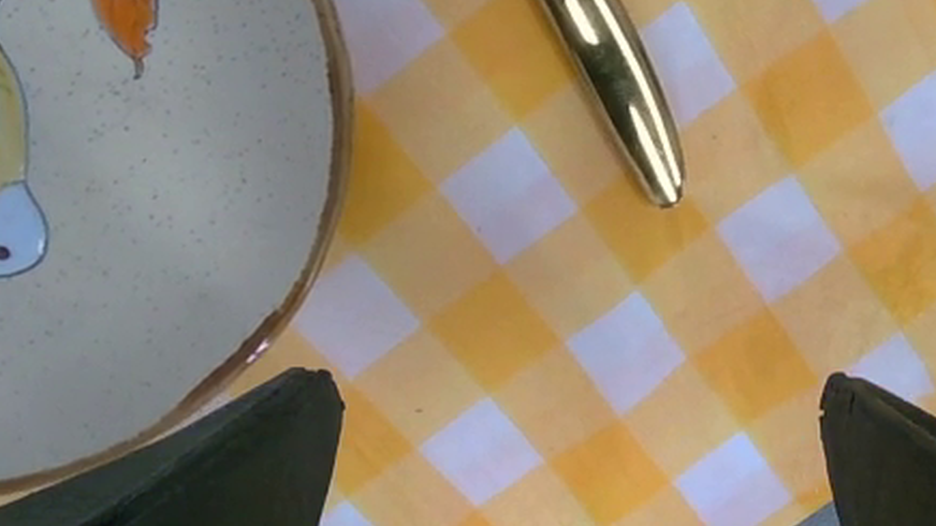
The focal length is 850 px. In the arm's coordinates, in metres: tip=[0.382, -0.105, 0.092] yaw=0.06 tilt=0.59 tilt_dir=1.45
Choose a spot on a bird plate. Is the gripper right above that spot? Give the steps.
Bird plate: pixel (129, 104)
Going straight down, the gripper lands at: (546, 277)
Offset right in the image ≈ -0.091 m
Offset up in the image ≈ 0.045 m
Image right, in the arm's axes = (cos(yaw), sin(yaw)) = (cos(0.06), sin(0.06)) = (0.998, 0.060)
Image up, in the arm's axes = (-sin(yaw), cos(yaw)) = (-0.060, 0.998)
Move = offset right × image right + offset up × image up = -0.091 × (0.998, 0.060) + 0.045 × (-0.060, 0.998) = (-0.094, 0.039) m
New position = tip + move = (0.382, -0.105) + (-0.094, 0.039) = (0.288, -0.066) m
Distance to move = √((-0.094)² + 0.039²) = 0.102 m
Lined up (within 0.02 m)? 0.102 ≥ 0.02, so no
